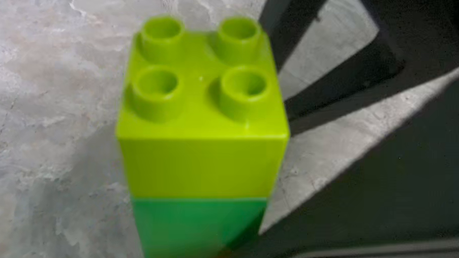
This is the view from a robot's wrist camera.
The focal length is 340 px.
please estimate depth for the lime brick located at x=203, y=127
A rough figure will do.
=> 6 cm.
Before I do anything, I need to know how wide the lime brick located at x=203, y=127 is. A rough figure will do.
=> 3 cm.
